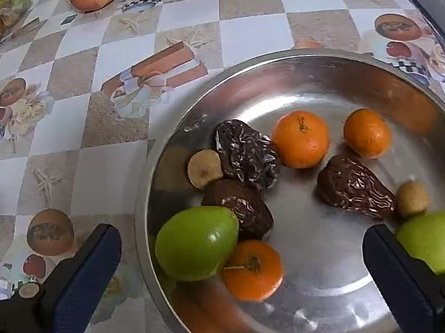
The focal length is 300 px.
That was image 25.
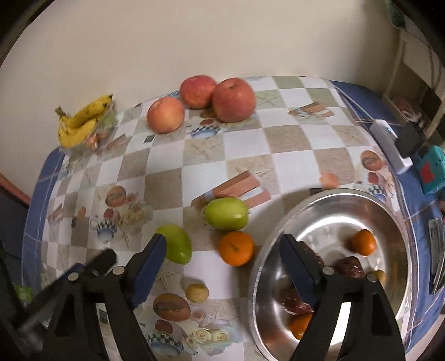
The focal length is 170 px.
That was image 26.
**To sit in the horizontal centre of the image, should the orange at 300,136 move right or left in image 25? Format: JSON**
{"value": "left"}

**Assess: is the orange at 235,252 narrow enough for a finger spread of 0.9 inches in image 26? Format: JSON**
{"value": false}

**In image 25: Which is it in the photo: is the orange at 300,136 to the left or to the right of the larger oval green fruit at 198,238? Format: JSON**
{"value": "right"}

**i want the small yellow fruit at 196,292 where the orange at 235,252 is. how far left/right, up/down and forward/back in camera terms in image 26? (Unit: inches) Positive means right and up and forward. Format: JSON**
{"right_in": 1.7, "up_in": 2.0, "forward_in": 0.1}

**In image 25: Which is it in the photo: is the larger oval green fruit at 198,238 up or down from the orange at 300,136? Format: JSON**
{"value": "down"}

